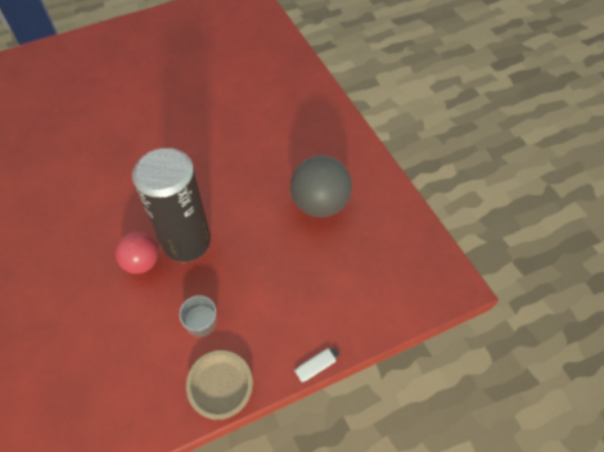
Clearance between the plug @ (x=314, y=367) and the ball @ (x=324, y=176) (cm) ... 13.5
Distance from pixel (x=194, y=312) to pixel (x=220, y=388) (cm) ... 7.9
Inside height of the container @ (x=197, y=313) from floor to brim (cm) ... 2.0
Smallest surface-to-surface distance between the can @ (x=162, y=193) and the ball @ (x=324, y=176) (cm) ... 9.4
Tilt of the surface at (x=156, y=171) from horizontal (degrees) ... 0
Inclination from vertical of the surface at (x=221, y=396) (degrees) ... 90
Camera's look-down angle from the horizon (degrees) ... 60
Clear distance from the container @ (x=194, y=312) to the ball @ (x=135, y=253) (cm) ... 5.6
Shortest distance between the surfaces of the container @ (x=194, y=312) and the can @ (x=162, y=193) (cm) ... 4.8
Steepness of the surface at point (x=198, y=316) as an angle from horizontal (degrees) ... 0
